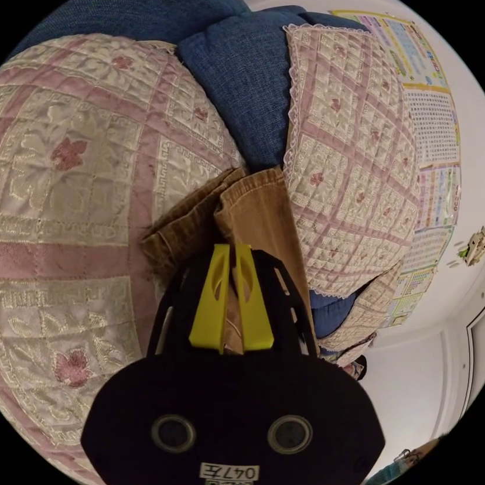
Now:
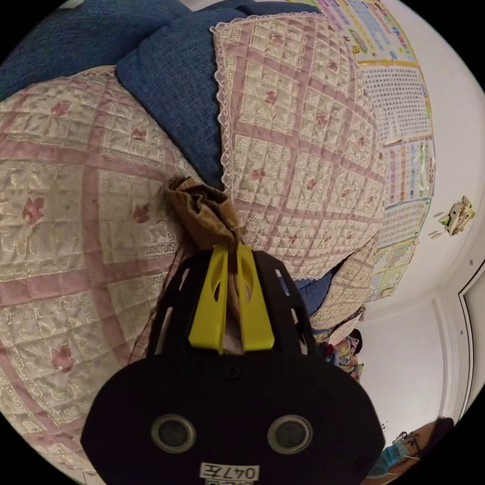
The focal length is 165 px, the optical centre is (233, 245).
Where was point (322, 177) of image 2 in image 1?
[370, 192]
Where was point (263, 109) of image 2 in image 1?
[329, 114]
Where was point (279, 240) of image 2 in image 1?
[320, 252]
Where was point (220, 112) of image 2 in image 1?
[291, 108]
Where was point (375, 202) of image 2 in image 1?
[409, 225]
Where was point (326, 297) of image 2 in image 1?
[346, 318]
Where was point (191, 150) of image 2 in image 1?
[252, 142]
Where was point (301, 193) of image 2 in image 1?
[351, 205]
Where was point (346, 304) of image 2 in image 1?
[362, 327]
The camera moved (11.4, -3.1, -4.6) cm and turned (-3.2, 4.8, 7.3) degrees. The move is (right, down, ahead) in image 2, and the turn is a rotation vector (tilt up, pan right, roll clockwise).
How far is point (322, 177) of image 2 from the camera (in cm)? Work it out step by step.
Match in image 1: (370, 192)
Lens distortion: too large to triangulate
Depth ≈ 58.7 cm
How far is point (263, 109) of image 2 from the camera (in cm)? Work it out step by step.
Match in image 1: (329, 114)
Lens distortion: too large to triangulate
Depth ≈ 39.8 cm
